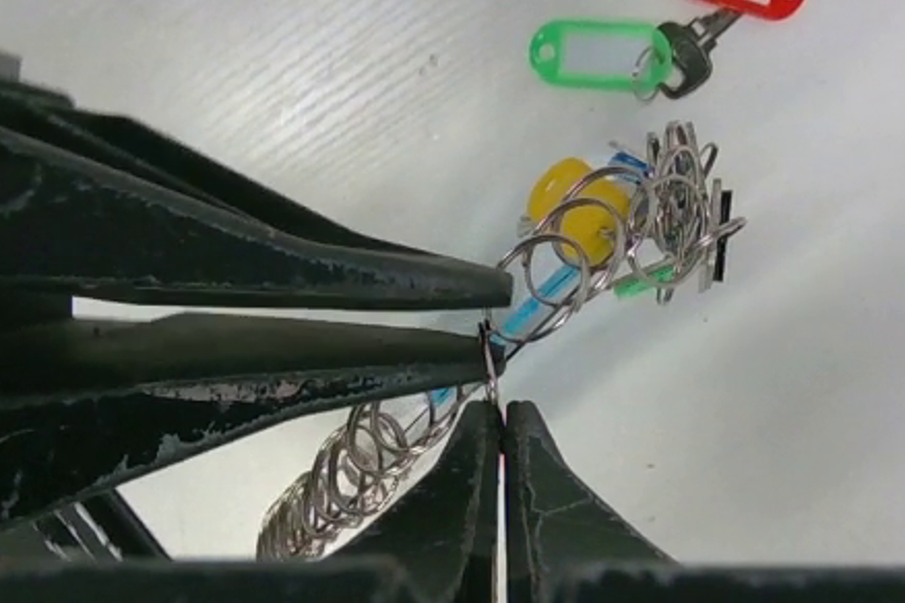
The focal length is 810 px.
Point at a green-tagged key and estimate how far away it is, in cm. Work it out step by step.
Location: (608, 54)
Edge pixels: (529, 47), (671, 61)
Apparent span = √((671 - 529)² + (61 - 47)²) = 143 px
Real span ≈ 4.9 cm
Distance = focal length · real span / apparent span = 810 · 4.9 / 143 = 27.8 cm
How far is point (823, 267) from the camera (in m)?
0.288
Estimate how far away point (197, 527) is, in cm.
30.6
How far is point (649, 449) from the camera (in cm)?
29.9
